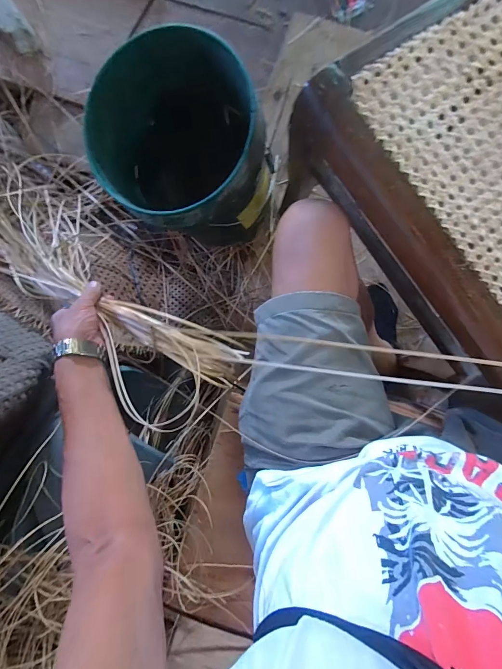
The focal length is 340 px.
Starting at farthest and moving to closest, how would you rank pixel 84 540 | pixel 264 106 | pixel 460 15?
1. pixel 264 106
2. pixel 460 15
3. pixel 84 540

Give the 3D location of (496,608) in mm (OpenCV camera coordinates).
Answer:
(151, 168, 207)

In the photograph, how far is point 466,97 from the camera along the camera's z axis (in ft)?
1.222

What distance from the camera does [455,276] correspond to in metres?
0.378

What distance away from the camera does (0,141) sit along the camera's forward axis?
91.3cm

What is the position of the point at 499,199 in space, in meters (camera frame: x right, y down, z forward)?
(0.276, -0.150, 0.374)

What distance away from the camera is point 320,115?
1.308 ft

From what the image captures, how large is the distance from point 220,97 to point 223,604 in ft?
2.968

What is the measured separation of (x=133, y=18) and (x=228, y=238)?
62.5 centimetres

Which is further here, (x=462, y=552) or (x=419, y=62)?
(x=419, y=62)

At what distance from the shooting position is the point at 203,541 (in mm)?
538

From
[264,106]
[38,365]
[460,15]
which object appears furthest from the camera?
[264,106]

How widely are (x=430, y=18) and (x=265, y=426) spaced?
1.647ft

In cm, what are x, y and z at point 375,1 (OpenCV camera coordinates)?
(29.4, -78.7, 79.5)

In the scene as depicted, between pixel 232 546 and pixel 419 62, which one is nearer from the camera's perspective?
pixel 419 62

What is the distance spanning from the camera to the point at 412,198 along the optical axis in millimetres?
381

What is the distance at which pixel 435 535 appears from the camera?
26.6 cm

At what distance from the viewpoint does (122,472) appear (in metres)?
0.378

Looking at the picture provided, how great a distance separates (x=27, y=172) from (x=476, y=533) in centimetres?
118.6

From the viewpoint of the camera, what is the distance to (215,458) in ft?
1.788

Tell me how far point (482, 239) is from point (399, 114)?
6.62 inches

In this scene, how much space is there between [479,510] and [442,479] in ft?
0.141

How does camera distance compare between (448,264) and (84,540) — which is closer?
(84,540)
